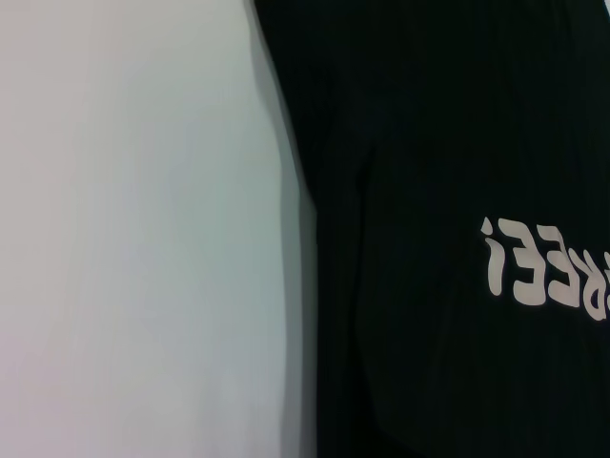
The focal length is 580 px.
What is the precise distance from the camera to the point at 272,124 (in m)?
0.25

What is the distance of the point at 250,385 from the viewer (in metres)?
0.20

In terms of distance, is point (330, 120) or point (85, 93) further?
point (330, 120)

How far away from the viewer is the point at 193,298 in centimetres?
20.0

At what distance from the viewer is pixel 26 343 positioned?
16.3 centimetres

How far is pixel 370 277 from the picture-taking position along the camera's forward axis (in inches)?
9.31

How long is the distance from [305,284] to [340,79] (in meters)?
0.10

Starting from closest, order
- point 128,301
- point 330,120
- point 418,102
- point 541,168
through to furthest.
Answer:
point 128,301, point 330,120, point 418,102, point 541,168

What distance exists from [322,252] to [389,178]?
0.188 feet

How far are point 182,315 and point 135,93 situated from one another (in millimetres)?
84

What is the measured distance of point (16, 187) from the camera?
177 mm

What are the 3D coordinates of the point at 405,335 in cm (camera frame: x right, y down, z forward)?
(4.4, 4.2, 23.9)

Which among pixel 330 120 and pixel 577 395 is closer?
pixel 330 120

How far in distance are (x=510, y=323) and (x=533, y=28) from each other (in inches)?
10.89

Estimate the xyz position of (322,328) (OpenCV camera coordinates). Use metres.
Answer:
(0.009, 0.037, 0.224)

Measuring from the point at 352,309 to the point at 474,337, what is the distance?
0.09 metres

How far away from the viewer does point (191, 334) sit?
0.20 meters

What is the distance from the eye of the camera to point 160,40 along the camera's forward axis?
23.2 cm

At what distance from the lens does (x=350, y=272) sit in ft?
0.76

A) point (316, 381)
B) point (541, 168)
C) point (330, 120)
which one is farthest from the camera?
point (541, 168)

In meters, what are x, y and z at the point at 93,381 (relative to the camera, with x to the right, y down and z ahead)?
(-0.060, 0.043, 0.171)

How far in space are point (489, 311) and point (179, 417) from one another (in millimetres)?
178

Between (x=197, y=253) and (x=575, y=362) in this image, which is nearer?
(x=197, y=253)
